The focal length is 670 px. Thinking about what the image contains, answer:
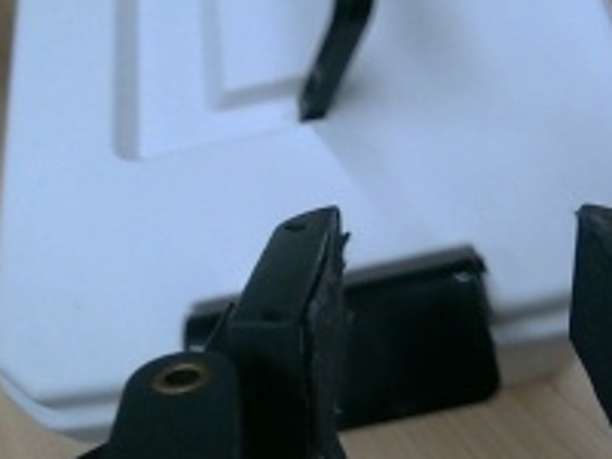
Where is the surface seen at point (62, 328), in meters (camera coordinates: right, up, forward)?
(-0.060, -0.025, 0.179)

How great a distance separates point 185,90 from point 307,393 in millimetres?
142

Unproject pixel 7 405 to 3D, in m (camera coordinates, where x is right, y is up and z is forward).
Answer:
(-0.136, -0.081, 0.331)

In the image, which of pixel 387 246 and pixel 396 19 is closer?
pixel 387 246

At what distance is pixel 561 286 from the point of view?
15.2cm

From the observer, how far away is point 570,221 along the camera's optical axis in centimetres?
15.6

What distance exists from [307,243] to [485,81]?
4.15 inches

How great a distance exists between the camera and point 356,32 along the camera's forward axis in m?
0.152

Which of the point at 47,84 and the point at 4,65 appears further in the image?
the point at 4,65

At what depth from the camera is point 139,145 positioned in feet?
0.648

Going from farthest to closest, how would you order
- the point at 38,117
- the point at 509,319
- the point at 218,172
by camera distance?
1. the point at 38,117
2. the point at 218,172
3. the point at 509,319

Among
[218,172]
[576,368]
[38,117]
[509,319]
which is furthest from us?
[576,368]

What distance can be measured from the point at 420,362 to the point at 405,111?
68 mm

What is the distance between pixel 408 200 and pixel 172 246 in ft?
0.204

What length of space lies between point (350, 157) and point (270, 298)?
0.338ft

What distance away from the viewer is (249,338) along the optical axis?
0.074 m

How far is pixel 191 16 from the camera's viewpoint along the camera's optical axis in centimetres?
21.1

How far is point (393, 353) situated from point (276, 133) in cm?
7.0

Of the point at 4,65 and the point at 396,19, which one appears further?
the point at 4,65

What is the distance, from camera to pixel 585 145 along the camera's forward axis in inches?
6.39

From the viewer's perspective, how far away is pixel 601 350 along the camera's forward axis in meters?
0.087

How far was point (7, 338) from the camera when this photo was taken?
0.182 metres

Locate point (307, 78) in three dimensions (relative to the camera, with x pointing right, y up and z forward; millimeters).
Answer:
(1, 39, 172)
